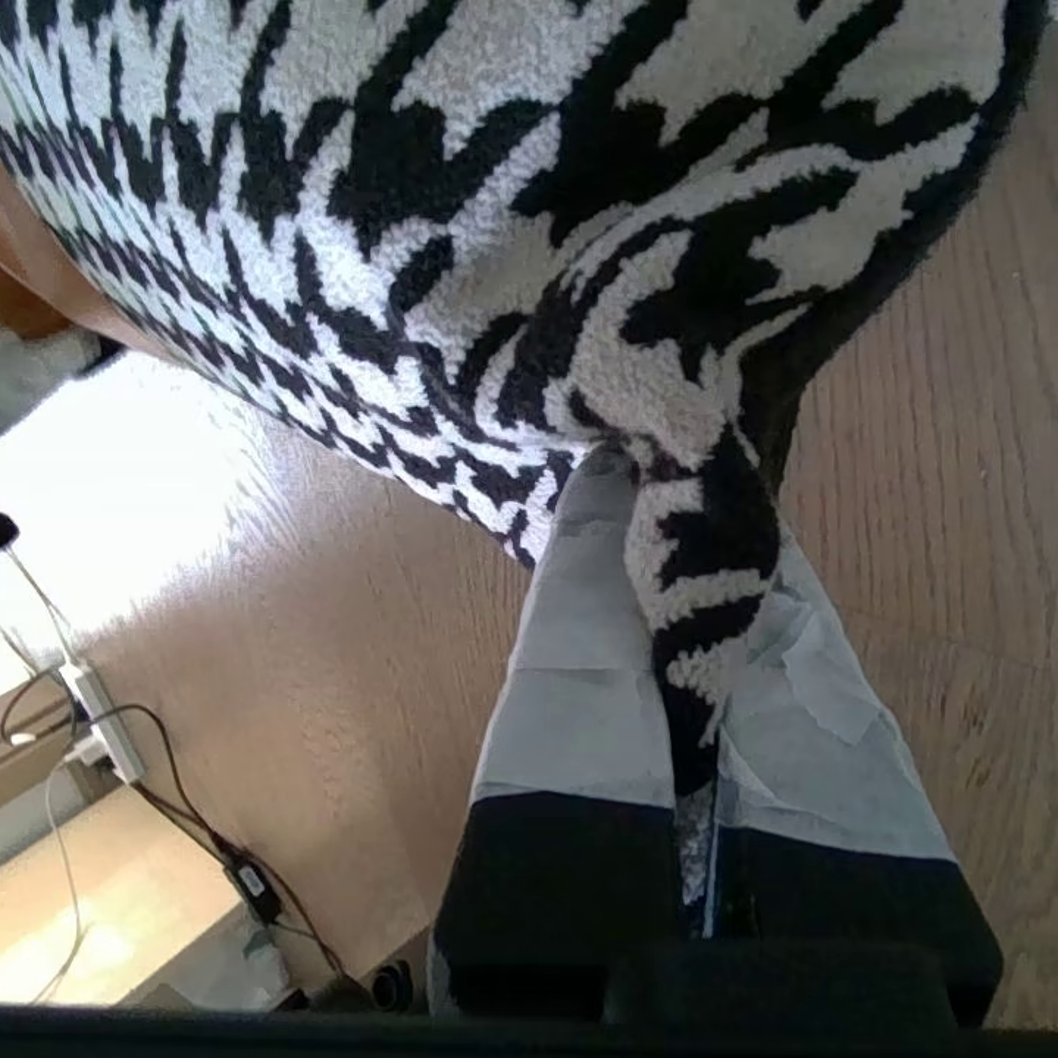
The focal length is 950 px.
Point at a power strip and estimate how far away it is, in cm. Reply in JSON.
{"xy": [83, 685], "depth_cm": 140.0}
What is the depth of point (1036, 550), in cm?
32.2
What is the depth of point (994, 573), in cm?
33.6
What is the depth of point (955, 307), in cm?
30.0
